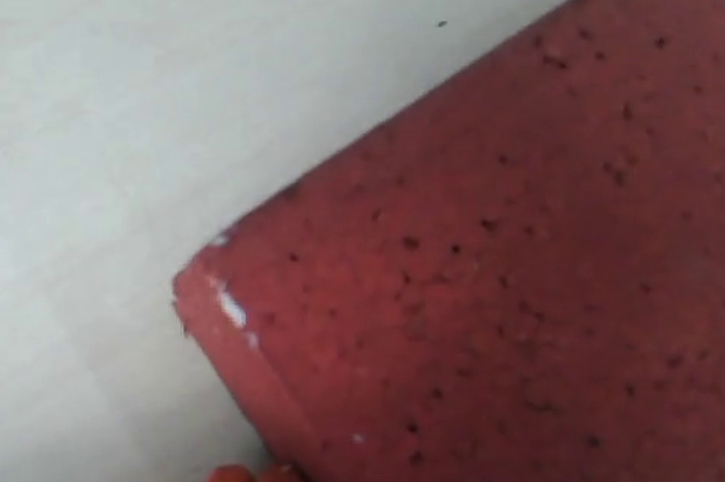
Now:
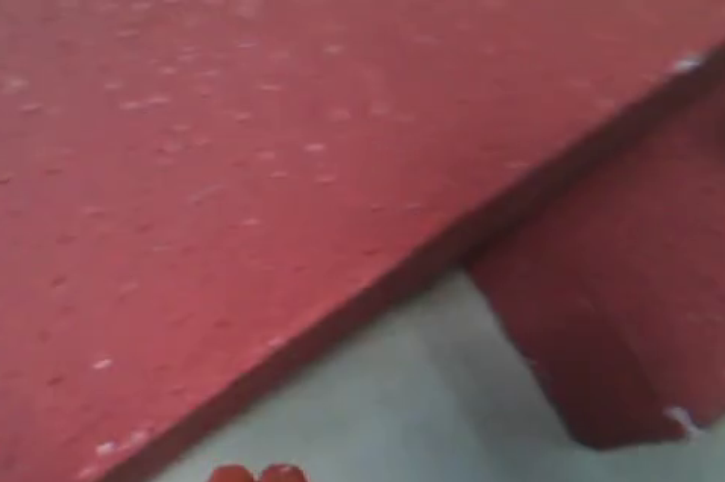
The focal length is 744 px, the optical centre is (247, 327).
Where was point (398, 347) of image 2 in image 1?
out of view
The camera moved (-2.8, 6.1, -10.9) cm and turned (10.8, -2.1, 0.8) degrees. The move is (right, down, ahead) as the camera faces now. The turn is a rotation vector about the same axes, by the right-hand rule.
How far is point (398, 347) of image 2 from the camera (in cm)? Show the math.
In image 1: out of view, so can't triangulate
Depth by eye ≈ 24.4 cm
